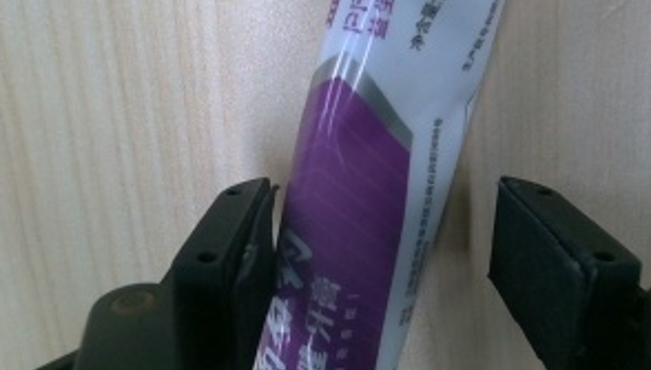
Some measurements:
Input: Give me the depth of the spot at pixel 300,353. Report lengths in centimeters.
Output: 10.1 cm.
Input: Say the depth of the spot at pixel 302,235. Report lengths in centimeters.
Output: 8.8 cm.
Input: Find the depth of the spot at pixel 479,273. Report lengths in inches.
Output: 4.8 in.
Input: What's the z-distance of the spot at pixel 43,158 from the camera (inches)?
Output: 4.9 in.
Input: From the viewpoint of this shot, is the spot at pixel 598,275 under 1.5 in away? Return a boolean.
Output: False
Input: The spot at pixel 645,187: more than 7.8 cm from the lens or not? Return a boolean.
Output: True
